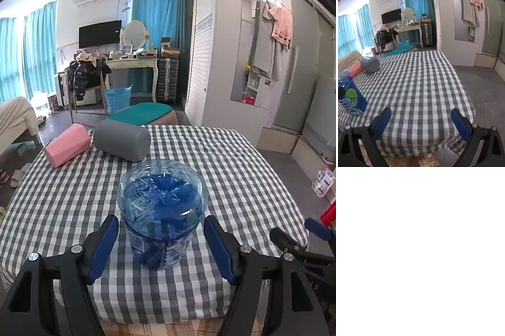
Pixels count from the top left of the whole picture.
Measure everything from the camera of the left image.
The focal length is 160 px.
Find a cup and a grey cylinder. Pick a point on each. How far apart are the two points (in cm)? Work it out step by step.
Cup: pixel (161, 212), depth ≈ 10.2 cm
Grey cylinder: pixel (121, 141), depth ≈ 28.3 cm
Gap across the image ≈ 11.5 cm
Depth gap = 28.3 - 10.2 = 18.1 cm
Straight-line distance = √(gap across the image² + depth gap²) = √(11.5² + 18.1²) = 21.4 cm
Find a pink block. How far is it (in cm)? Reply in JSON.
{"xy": [67, 149], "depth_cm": 28.4}
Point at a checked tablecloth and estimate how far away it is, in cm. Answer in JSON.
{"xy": [218, 168], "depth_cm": 31.5}
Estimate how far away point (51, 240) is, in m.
0.175
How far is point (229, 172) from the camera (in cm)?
30.6
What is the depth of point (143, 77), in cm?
217.9
